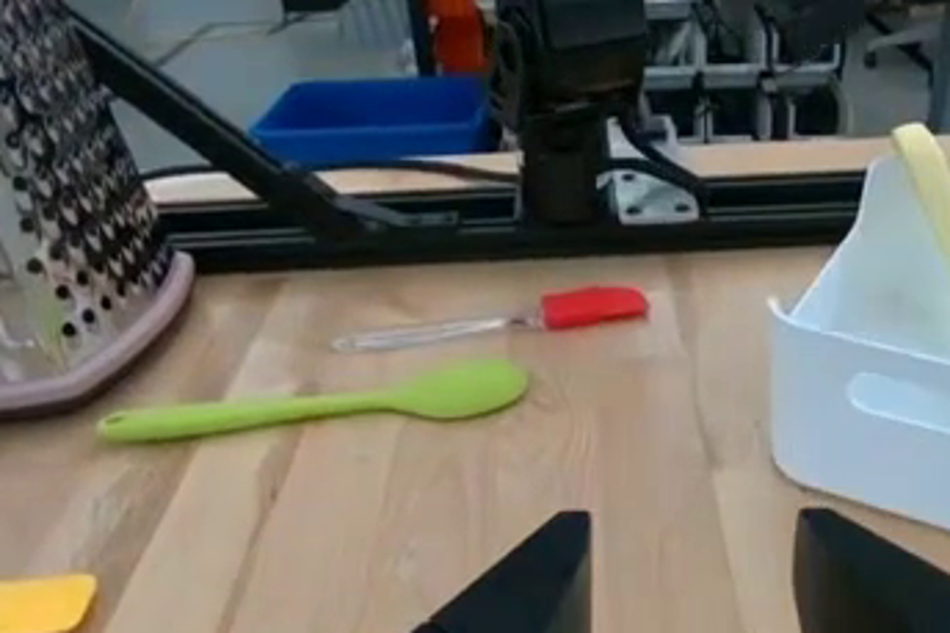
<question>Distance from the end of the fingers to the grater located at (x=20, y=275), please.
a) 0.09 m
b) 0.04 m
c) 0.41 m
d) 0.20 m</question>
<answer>c</answer>
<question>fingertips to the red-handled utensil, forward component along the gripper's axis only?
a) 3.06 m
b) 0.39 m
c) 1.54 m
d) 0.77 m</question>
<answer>b</answer>
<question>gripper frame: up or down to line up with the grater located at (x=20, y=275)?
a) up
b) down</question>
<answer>b</answer>
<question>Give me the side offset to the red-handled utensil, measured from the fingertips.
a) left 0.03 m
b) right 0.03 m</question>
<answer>a</answer>
